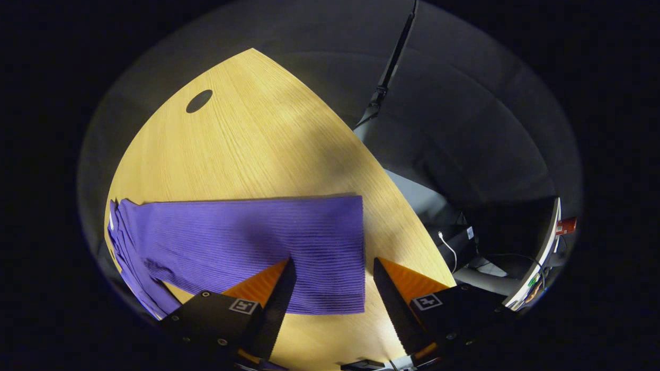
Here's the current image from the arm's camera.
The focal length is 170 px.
How far back from the table at (242, 150) is the black stand pole at (390, 71) along the optical axis (cm)?
Answer:
Compared with the table at (242, 150), the black stand pole at (390, 71) is farther from the lens by 22.6 cm.
Q: distance between the table at (242, 150) and the black stand pole at (390, 71) (cm)?
Answer:
The straight-line distance between the table at (242, 150) and the black stand pole at (390, 71) is 50.5 cm.
Pixel (416, 74) is it farther from camera than pixel (232, 249)? Return a boolean.
Answer:
true
In this picture, how far from the camera is pixel (277, 228) (cm)?
Answer:
Seen from the camera, pixel (277, 228) lies at a depth of 13.3 cm.
From this vantage point, how far off is pixel (295, 151) (cm)?
Answer:
The picture puts pixel (295, 151) at a depth of 15.3 cm.
Could you estimate how far pixel (271, 173) is from the camera (cm)?
Answer:
Measured from the camera, pixel (271, 173) is 14.8 cm away.
checking depth order, pixel (432, 180) or pixel (300, 102) nearer the camera?
Answer:
Of pixel (432, 180) and pixel (300, 102), the camera is closer to pixel (300, 102).
Report the point-to-point distance between pixel (271, 173) and pixel (300, 102). Give it in cm.
Answer:
A string stretched from pixel (271, 173) to pixel (300, 102) would measure 9.5 cm.
